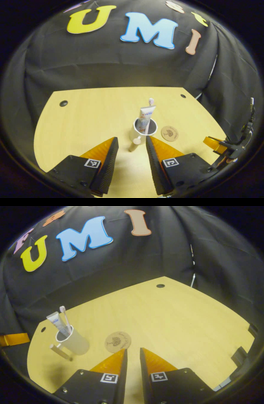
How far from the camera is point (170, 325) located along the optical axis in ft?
1.029

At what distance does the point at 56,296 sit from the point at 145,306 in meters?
0.615

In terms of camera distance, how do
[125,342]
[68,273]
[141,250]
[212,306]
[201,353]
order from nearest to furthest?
1. [201,353]
2. [125,342]
3. [212,306]
4. [68,273]
5. [141,250]

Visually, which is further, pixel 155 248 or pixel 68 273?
pixel 155 248

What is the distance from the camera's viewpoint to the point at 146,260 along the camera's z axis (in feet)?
1.982

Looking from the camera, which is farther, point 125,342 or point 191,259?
point 191,259

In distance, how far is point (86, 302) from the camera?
0.633 meters

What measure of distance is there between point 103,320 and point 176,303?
345mm

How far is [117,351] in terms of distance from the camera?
0.263 metres

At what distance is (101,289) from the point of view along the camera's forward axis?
2.038ft

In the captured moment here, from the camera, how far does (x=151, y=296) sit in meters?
0.504

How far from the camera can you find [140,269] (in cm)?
63.3

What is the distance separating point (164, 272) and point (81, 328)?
724 millimetres

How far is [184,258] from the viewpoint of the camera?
58.2 cm

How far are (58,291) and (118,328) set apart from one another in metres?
0.528

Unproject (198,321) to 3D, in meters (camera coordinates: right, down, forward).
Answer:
(0.246, 0.066, 0.286)

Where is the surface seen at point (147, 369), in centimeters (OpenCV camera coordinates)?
(1.6, 7.7, 7.9)

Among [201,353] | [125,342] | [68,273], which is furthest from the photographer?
[68,273]

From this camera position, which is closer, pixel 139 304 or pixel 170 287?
pixel 139 304

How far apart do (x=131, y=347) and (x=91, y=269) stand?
0.531 metres

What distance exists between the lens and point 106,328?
36.6 cm

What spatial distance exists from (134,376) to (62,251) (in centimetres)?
75.8

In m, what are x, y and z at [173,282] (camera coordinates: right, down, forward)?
(0.287, -0.177, 0.602)
